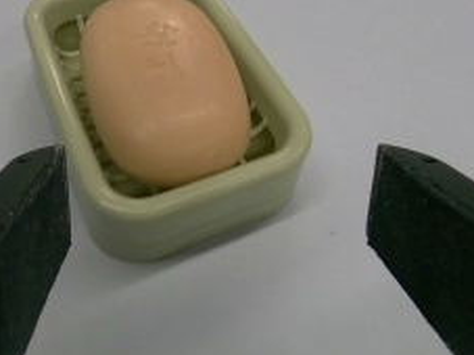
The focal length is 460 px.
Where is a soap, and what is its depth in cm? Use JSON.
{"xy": [163, 88], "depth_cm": 15.6}
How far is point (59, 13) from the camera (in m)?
0.201
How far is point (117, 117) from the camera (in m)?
0.155
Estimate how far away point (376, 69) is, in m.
0.224
